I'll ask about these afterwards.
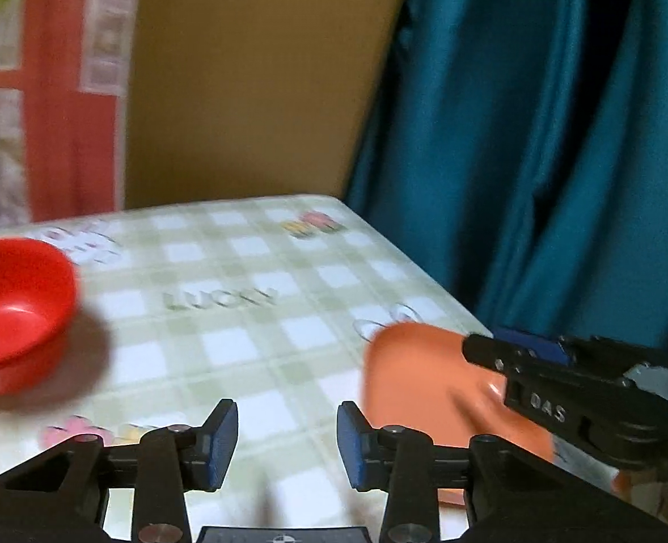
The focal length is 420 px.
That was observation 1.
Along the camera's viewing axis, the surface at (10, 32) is 0.243 m out.
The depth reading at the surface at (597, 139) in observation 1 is 0.317 m.
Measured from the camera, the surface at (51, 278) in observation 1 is 0.221 m away.
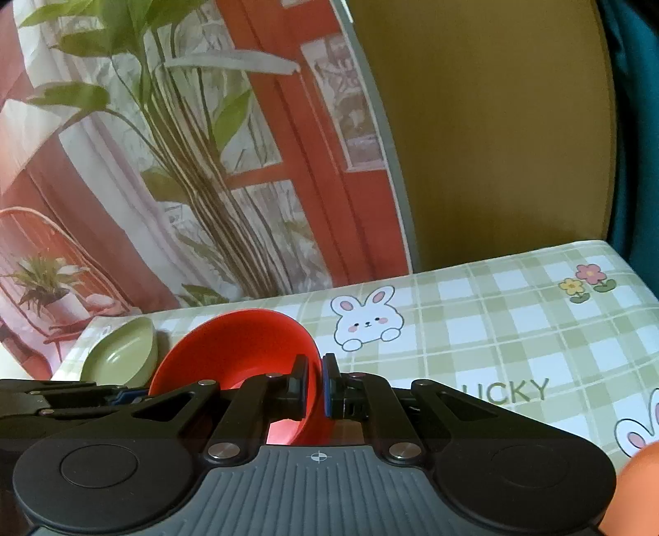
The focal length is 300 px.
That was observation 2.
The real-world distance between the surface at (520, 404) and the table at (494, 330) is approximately 0.081 m.
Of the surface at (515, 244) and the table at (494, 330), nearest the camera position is the table at (494, 330).
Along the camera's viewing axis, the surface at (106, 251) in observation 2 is 0.444 m out.
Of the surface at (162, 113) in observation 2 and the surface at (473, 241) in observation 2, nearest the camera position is the surface at (162, 113) in observation 2.
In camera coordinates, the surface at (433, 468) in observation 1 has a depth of 0.084 m.
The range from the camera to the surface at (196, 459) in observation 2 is 0.053 m.
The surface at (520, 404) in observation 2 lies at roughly 0.187 m from the camera.
